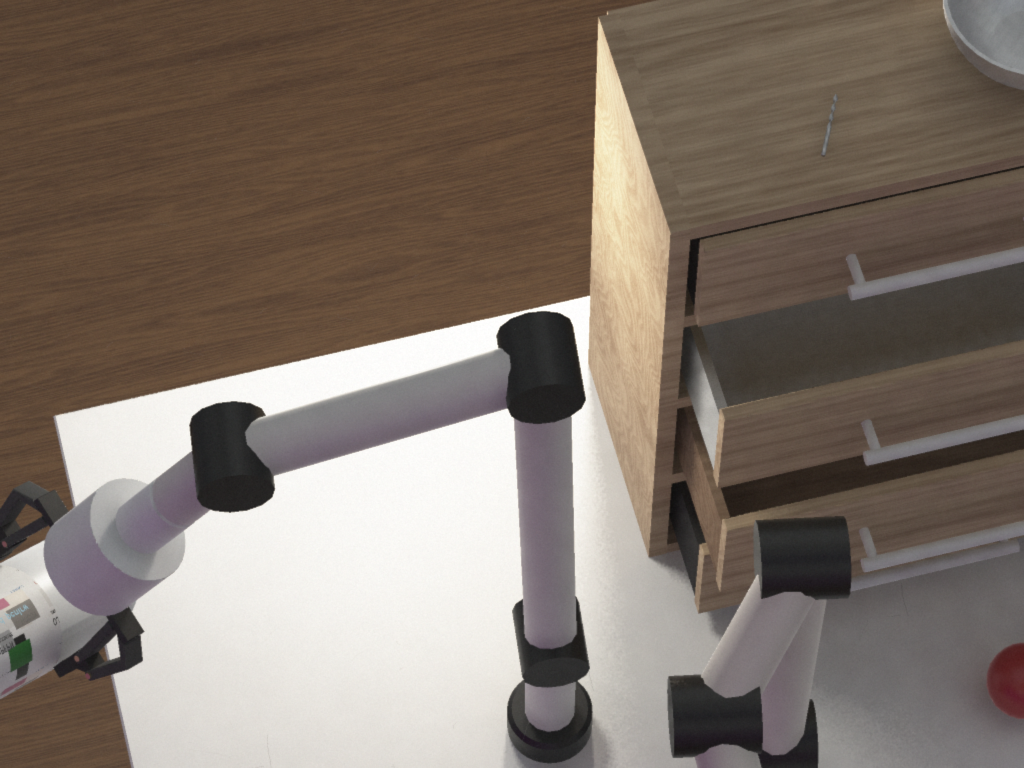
Question: What's the additional depth of the spot at pixel [888, 763] compared with the spot at pixel [791, 550]? Give it in metres. Answer in JSON.
Answer: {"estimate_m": 0.40}

Question: what depth is the spot at pixel [924, 241] at
Give it in metres. Answer in JSON.
Answer: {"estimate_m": 2.62}

Question: If you measured straight from the spot at pixel [289, 205] to the spot at pixel [924, 241] with a ruler, what would you get? Give it in metres. Answer in JSON.
Answer: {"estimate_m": 1.73}

Question: i need the depth for the spot at pixel [557, 707]
Give it in metres. Answer in JSON.
Answer: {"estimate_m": 2.83}

Question: More than 1.9 m between the camera and the spot at pixel [373, 485]? Answer in JSON.
Answer: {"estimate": true}

